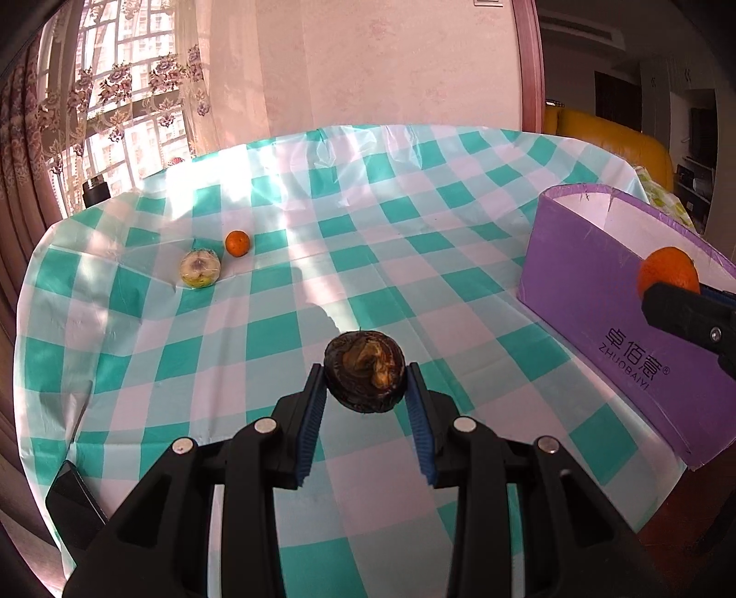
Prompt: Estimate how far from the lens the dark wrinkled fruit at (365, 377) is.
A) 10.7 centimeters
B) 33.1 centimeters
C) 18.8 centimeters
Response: A)

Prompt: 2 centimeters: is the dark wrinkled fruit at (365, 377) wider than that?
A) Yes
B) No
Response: A)

